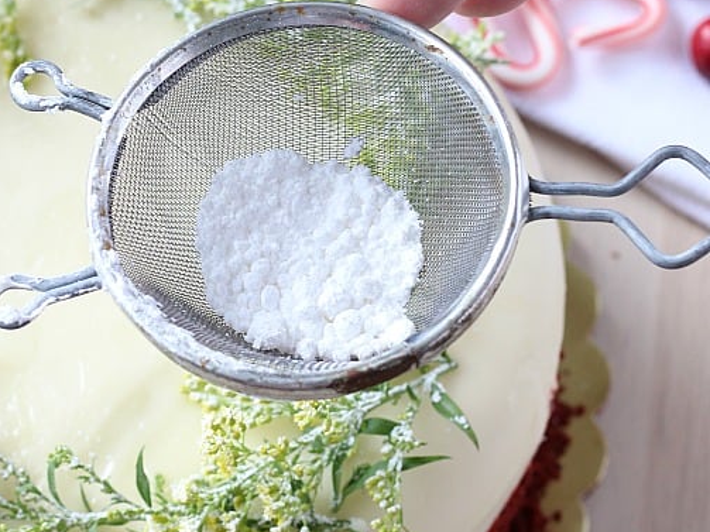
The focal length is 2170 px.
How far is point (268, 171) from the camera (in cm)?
50.8
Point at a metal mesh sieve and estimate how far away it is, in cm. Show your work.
Position in the image: (319, 127)
Edge pixels: (110, 170), (494, 144)
Size in the image = √((494 − 110)² + (170 − 144)²) = 385 px
Physical size ≈ 9.2 cm
Distance = focal length × physical size / size in the image = 2170 × 9.2 / 385 = 51.9 cm
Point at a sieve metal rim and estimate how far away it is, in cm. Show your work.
Position in the image: (277, 364)
Edge pixels: (95, 258), (518, 157)
Size in the image = √((518 − 95)² + (258 − 157)²) = 435 px
Physical size ≈ 9.5 cm
Distance = focal length × physical size / size in the image = 2170 × 9.5 / 435 = 47.4 cm
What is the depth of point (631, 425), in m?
0.623
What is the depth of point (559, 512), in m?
0.588
